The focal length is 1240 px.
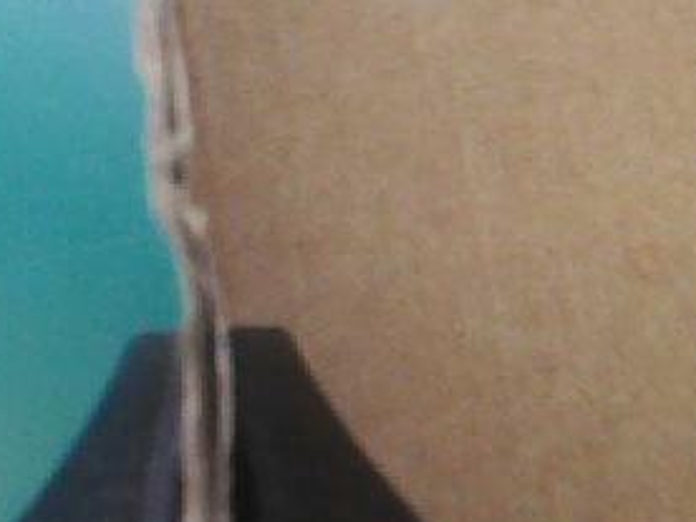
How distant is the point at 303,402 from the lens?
0.337 feet

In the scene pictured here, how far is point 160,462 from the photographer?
92 mm

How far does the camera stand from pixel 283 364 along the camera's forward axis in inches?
4.25

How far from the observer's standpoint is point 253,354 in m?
0.11

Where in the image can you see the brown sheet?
(591, 54)

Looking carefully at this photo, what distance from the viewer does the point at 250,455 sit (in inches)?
3.73
